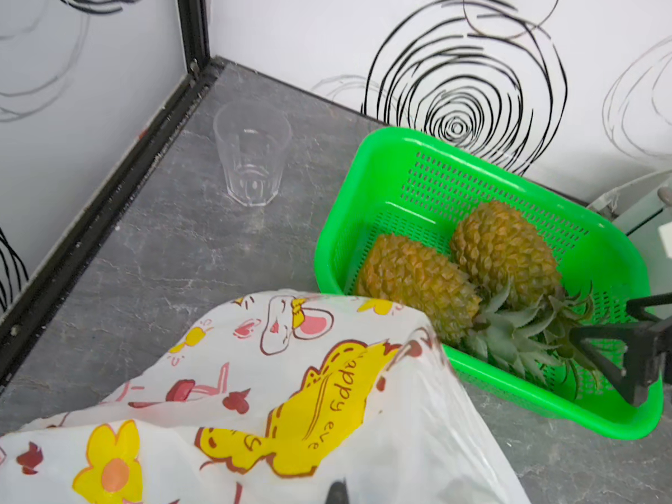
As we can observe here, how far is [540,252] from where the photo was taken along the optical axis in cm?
41.8

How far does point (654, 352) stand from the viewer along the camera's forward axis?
0.275 m

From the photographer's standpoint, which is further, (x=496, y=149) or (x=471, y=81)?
(x=496, y=149)

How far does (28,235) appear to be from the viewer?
1.360 feet

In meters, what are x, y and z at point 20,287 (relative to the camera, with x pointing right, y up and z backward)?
(-0.344, -0.038, -0.420)

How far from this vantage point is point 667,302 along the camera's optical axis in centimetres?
35.6

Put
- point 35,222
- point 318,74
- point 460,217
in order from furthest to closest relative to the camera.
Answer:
point 318,74 → point 460,217 → point 35,222

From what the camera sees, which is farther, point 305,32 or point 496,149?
point 496,149

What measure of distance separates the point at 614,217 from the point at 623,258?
0.393ft

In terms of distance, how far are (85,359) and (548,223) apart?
0.549 meters

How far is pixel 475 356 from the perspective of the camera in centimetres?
38.3

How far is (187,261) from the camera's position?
429mm

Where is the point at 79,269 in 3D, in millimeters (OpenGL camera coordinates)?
(-276, -19, -415)

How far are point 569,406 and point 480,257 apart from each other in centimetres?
17.1

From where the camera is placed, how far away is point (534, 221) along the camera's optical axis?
49.2cm

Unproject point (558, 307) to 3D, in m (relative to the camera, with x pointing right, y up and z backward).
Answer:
(0.235, -0.056, -0.382)

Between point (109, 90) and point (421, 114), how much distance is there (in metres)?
0.448

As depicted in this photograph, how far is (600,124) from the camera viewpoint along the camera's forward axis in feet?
1.911

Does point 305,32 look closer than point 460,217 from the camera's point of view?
No

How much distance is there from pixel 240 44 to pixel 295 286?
0.409 meters

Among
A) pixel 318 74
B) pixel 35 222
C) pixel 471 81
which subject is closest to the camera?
pixel 35 222

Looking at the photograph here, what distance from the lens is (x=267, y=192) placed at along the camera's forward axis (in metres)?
0.477

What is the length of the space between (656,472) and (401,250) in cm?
40.4
